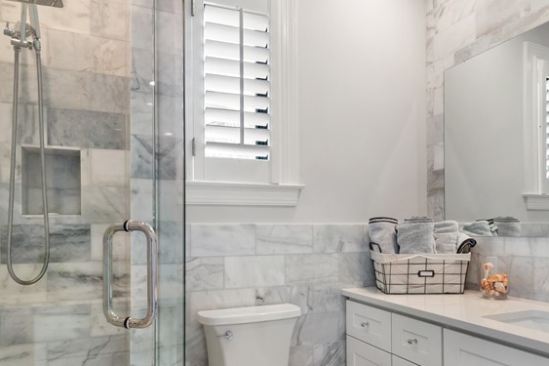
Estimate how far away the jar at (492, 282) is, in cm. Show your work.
Opposite edges: (491, 262), (491, 298)
Physical size ≈ 16.5 cm
Size in pixels = 298 - 262 = 36 px
Focal length ≈ 400 px
Depth = focal length · physical size / size in pixels = 400 · 16.5 / 36 = 183.3 cm
